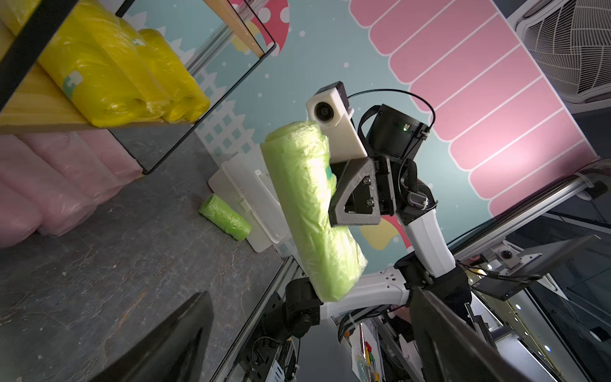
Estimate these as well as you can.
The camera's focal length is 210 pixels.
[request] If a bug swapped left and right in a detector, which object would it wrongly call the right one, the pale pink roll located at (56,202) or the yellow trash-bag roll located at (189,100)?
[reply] the pale pink roll
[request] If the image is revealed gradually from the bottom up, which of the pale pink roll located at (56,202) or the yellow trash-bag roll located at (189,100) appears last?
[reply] the yellow trash-bag roll
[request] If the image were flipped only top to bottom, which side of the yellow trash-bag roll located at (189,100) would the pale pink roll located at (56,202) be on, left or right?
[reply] left
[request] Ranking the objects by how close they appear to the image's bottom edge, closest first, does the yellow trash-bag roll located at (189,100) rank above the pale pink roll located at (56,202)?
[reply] no
